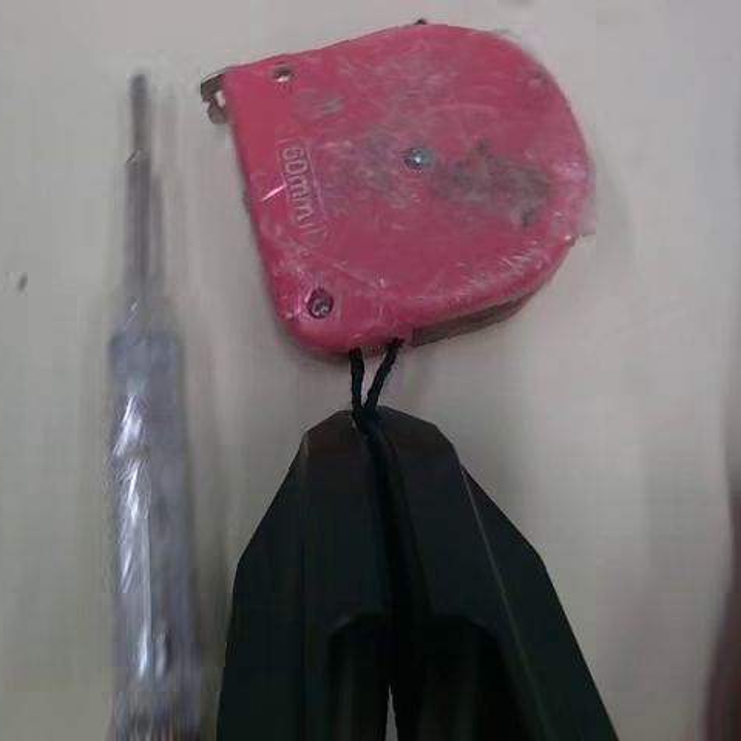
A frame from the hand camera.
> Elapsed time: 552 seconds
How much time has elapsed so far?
552 seconds
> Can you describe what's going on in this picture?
A black two-fingered gripper reaches in from the bottom and pinches a black cord attached to a scuffed, pinkish-red tape measure. To the left lies a blurry screwdriver with a clear handle and a metal shaft. The background is a plain, pale surface.
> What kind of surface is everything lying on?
A plain, pale off-white surface
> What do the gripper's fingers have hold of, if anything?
A black cord loop
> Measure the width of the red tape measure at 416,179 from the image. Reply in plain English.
About 60 mm.
